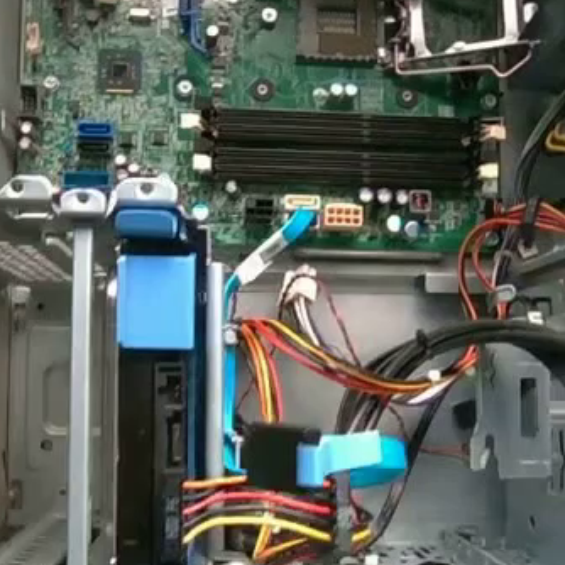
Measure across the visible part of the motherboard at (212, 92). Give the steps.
Real size ≈ 24.7 cm
Endpoints: (22, 92), (499, 92)
Size in pixels = 499 - 22 = 477 px
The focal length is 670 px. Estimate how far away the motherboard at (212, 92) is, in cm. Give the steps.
Distance = focal length × real size / size in pixels = 670 × 24.7 / 477 = 34.7 cm
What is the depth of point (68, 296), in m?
0.346
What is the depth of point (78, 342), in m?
0.191
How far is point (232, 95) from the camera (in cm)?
34.6
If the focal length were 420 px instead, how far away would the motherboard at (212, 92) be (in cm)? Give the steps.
Distance = focal length × real size / size in pixels = 420 × 24.7 / 477 = 21.7 cm
